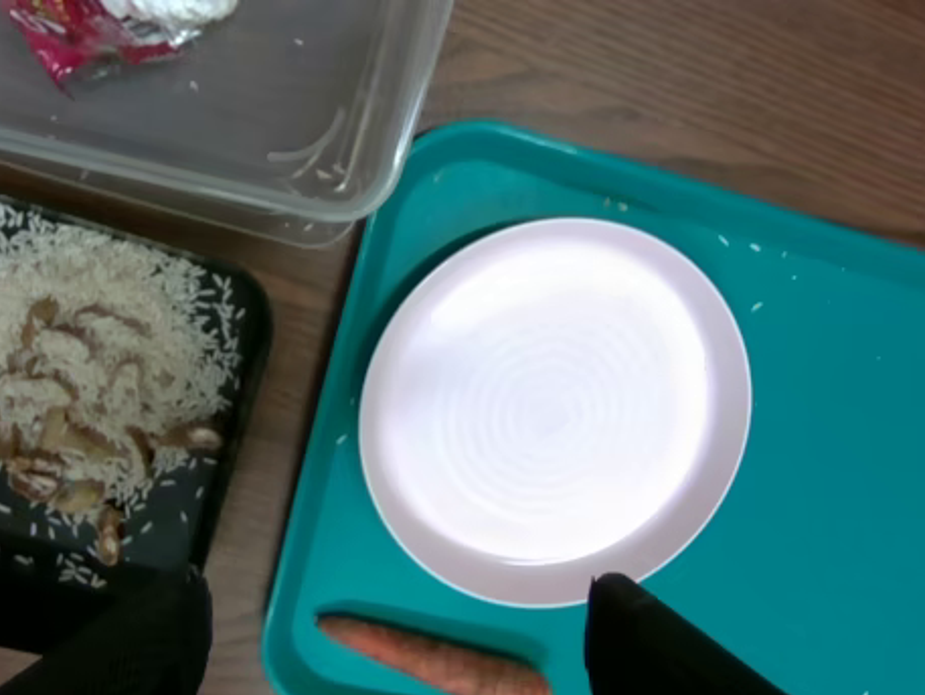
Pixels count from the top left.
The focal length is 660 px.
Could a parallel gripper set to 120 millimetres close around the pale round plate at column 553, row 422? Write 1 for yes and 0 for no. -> 0
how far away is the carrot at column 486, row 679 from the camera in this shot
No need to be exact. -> 327 millimetres
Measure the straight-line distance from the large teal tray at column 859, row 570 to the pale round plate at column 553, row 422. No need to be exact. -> 206 millimetres
